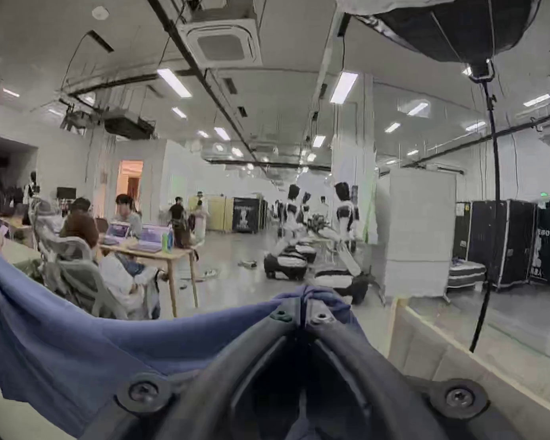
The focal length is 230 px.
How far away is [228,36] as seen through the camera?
7.135ft

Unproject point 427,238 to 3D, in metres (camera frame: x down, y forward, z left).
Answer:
(0.278, 2.468, -1.945)

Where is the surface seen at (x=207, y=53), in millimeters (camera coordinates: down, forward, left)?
(-2276, 2513, 1033)

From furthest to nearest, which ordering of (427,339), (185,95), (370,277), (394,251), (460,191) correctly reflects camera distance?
(460,191) > (185,95) > (370,277) > (394,251) > (427,339)

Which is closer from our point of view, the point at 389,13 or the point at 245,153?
the point at 389,13

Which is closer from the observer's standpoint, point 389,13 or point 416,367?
point 389,13

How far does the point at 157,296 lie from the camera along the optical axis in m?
1.537

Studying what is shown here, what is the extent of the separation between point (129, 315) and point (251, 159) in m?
7.259

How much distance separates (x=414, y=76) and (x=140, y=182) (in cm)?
860.9

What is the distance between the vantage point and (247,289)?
315.8cm

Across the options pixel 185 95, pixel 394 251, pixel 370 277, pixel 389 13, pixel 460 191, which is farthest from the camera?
pixel 460 191

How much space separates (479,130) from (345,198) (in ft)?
20.551

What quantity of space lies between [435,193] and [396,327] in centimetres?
243.3

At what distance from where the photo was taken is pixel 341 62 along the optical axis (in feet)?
15.056

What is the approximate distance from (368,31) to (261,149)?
5.234 metres

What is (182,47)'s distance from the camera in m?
2.753

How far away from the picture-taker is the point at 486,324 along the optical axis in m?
1.634

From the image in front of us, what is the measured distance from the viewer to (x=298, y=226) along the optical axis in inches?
139.33

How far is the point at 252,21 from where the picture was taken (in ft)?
6.289

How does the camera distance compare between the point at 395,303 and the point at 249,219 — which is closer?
the point at 395,303

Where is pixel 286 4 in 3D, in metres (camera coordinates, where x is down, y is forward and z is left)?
(-3.951, 2.900, -0.039)

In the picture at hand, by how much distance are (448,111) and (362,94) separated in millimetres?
3147

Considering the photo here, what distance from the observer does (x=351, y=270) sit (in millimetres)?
2719
